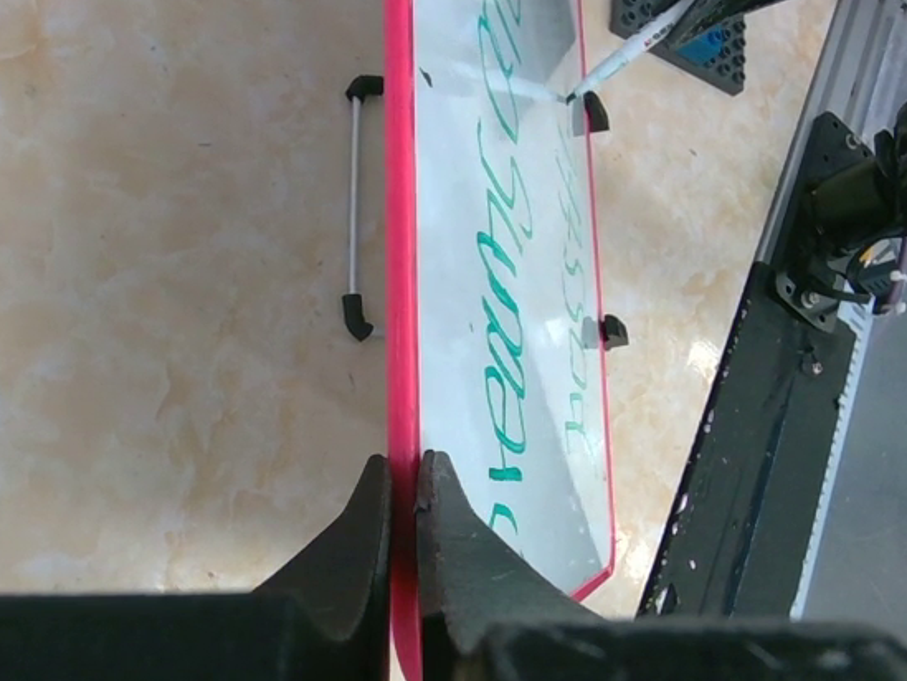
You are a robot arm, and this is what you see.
To grasp the white marker, the jaws have to slide right.
